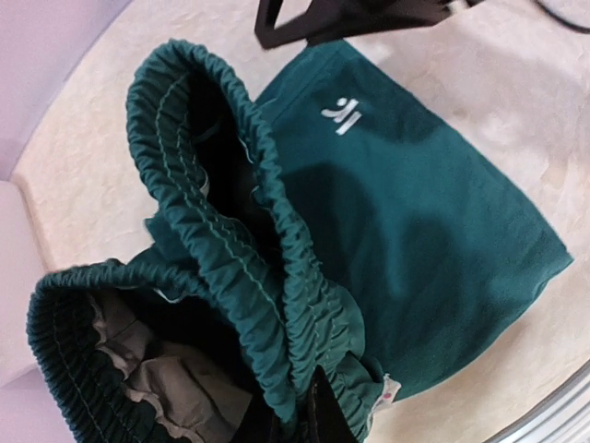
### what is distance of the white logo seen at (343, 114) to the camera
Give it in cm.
25.8 cm

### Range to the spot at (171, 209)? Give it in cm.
7.6 cm

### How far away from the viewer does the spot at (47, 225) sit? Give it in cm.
37.5 cm

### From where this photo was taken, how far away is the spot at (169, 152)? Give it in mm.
86 mm

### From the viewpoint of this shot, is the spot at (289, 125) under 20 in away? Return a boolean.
True

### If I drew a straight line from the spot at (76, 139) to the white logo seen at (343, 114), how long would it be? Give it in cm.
35.6 cm

